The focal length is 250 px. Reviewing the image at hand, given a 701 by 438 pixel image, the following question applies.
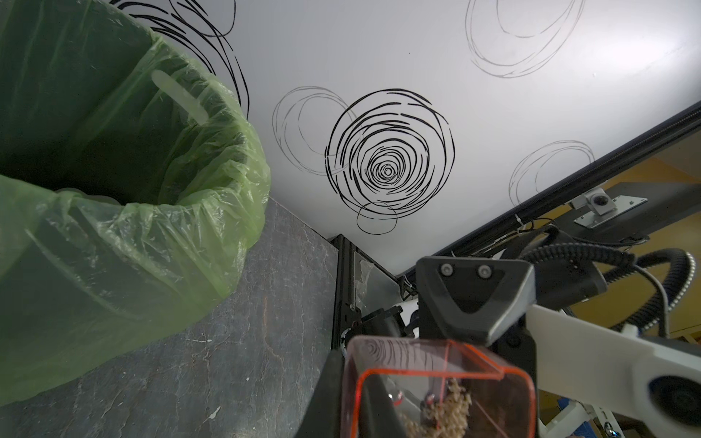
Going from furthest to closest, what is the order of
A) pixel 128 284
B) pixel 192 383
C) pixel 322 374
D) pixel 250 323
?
pixel 250 323 > pixel 192 383 > pixel 128 284 > pixel 322 374

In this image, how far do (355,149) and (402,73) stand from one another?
0.583 ft

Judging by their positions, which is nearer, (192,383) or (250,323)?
(192,383)

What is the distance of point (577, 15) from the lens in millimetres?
437

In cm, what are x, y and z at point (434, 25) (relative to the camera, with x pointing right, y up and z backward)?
(15.8, 33.6, -44.7)

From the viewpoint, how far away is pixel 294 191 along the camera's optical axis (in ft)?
2.175

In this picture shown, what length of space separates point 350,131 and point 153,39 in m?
0.391

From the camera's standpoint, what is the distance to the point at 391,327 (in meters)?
0.449

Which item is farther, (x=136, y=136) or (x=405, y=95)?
(x=405, y=95)

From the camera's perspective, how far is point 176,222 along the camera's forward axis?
0.151m

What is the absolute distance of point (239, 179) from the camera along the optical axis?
0.203 meters

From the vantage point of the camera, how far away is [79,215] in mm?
117

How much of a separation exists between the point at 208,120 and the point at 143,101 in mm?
67

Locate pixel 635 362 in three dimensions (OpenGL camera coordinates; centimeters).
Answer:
(14.8, -6.8, -12.6)

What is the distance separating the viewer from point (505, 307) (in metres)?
0.110

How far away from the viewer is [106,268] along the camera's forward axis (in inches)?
5.09

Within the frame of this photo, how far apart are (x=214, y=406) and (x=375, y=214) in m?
0.524

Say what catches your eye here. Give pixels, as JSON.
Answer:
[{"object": "tray", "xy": [436, 379]}]
